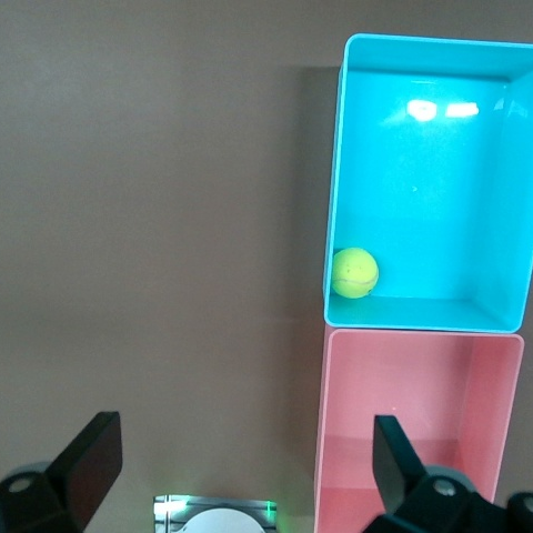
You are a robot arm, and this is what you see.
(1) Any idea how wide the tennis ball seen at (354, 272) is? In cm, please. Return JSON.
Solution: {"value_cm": 5.8}
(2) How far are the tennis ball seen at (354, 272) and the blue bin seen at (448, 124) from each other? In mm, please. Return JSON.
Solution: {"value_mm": 232}
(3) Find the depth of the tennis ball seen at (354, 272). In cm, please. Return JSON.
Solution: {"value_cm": 53.9}
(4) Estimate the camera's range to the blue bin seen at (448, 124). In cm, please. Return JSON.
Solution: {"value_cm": 55.9}
